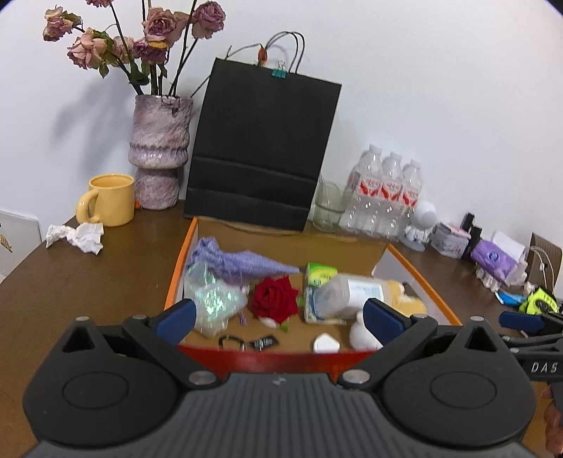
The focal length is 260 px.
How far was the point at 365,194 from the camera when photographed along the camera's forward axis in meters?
0.604

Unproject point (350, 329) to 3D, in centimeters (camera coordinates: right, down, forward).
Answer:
(8.9, 11.9, 31.5)

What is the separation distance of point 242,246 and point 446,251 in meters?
0.621

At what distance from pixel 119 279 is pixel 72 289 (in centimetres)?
7.2

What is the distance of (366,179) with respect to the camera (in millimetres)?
589

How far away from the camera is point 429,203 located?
0.636 meters

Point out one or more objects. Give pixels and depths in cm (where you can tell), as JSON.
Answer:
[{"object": "black paper bag", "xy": [260, 148], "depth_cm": 48.4}, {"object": "small black clip", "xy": [264, 342], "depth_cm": 27.5}, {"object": "white charger", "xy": [326, 344], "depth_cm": 27.9}, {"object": "green packet", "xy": [320, 273], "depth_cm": 40.0}, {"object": "clear plastic bottle", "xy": [348, 294]}, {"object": "yellow mug", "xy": [111, 200], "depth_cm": 39.7}]

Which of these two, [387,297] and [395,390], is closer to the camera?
[395,390]

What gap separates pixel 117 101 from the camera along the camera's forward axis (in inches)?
19.58

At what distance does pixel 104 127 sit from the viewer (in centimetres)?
51.8

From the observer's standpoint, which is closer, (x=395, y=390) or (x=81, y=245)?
(x=395, y=390)

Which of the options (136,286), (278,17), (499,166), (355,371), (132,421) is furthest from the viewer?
(499,166)

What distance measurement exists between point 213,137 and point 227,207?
0.144 metres

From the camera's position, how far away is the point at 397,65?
1.675 feet

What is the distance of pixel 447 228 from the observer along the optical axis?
0.670 m

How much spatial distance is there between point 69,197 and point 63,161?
0.110 meters

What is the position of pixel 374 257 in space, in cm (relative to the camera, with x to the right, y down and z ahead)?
(16.7, 3.6, 44.8)

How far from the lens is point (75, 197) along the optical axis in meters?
0.585
